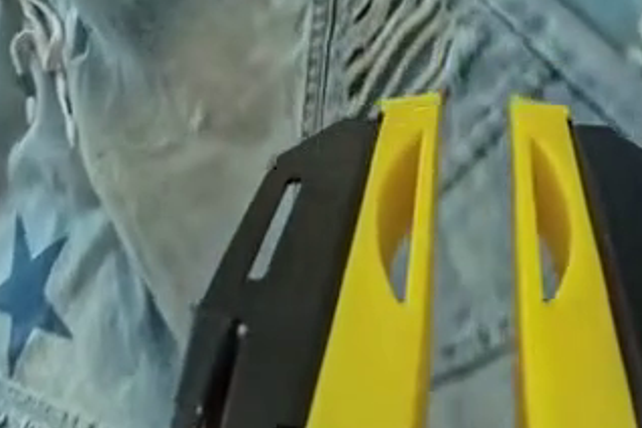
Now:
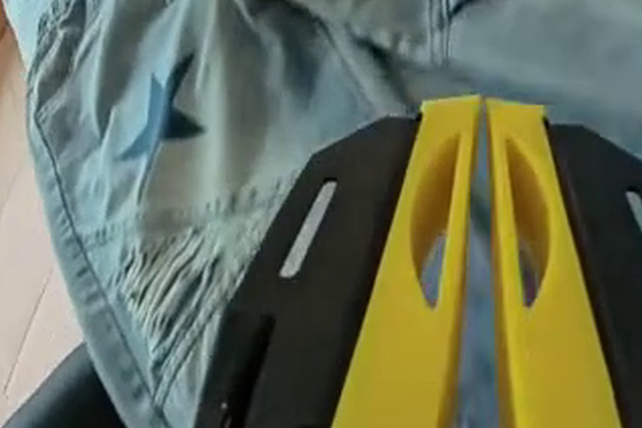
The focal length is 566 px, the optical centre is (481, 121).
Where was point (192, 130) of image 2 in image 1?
[59, 329]
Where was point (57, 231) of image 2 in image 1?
out of view
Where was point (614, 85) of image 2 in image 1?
out of view
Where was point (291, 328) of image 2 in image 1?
on the gripper
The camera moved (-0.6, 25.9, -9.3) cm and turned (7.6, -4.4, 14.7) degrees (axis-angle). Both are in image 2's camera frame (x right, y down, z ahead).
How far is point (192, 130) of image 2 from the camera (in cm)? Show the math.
Same point in image 1: (59, 329)
Lens distortion: too large to triangulate
Depth by eye ≈ 41.6 cm
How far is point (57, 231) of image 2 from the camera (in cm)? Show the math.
Same point in image 1: out of view, so can't triangulate
Depth by eye ≈ 45.0 cm
